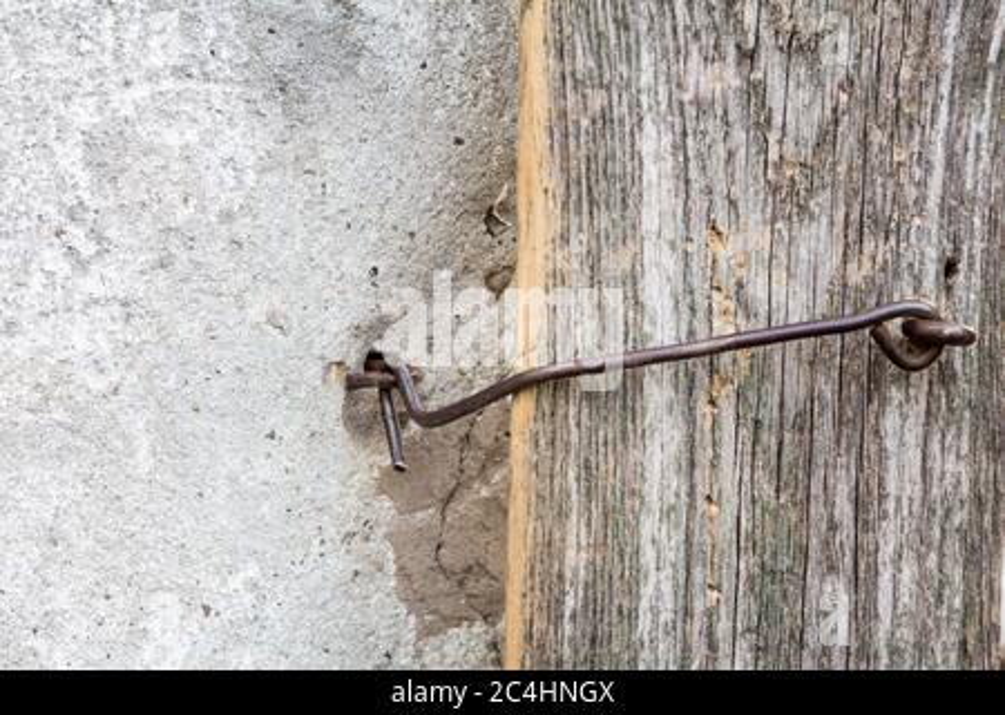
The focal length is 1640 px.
* **point 434,541 range from camera:** 21.0 in
* **camera depth of the metal rod of hook:** 18.7 in
* **point 927,159 distance to camera:** 18.8 in
* **camera depth of point 519,546:** 19.1 in
* **lens-to-point 887,494 distance:** 19.2 in
